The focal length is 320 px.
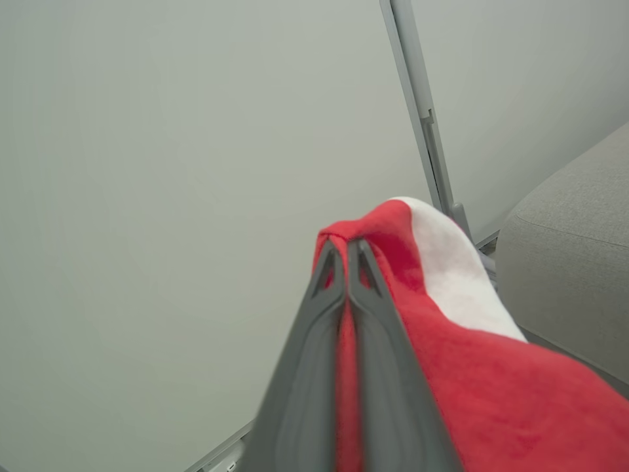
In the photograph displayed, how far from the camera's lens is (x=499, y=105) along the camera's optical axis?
797 millimetres

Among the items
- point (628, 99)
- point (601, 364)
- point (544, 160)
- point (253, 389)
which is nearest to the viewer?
point (601, 364)

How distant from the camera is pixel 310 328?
70mm

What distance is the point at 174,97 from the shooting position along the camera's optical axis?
0.522m

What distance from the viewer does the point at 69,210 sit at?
0.509 meters

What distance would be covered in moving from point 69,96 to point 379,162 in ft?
1.761

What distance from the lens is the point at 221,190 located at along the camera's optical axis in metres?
0.585

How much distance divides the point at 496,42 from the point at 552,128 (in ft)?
1.216

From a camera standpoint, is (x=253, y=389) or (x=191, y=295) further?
(x=253, y=389)

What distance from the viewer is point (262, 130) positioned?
58.5cm

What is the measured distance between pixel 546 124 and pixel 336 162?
28.97 inches

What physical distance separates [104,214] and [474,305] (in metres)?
0.569

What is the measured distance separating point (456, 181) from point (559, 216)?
14.72 inches

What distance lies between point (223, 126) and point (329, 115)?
7.93 inches

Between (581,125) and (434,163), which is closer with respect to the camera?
(434,163)

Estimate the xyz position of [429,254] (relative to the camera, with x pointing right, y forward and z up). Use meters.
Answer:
(0.042, 0.112, -0.007)

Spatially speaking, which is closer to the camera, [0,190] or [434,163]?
[0,190]

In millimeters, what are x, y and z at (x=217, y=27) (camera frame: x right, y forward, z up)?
(-155, 518, 335)

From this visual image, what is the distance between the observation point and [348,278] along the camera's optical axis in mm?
82

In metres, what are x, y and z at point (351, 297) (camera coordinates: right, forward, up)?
(0.009, 0.077, -0.015)

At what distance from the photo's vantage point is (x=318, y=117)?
61.8cm

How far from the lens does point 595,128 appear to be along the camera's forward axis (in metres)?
1.010

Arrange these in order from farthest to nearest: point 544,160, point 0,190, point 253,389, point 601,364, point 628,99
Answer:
1. point 628,99
2. point 544,160
3. point 253,389
4. point 0,190
5. point 601,364
